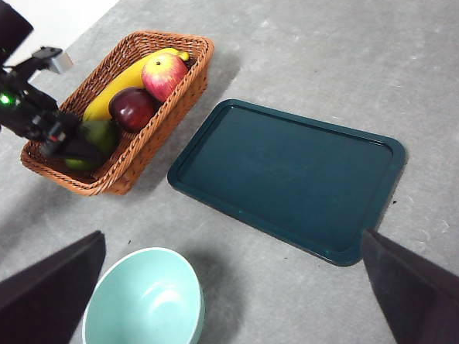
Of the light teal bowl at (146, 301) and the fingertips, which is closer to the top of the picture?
The fingertips

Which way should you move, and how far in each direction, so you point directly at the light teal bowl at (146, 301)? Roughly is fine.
Left: 94 mm, down: 211 mm

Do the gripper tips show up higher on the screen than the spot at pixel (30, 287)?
Yes

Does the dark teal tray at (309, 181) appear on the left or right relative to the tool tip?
Right

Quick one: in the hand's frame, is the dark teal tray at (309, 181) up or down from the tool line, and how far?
Down: 103 mm

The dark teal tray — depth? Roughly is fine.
About 410 mm

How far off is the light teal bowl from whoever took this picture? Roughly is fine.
About 380 mm

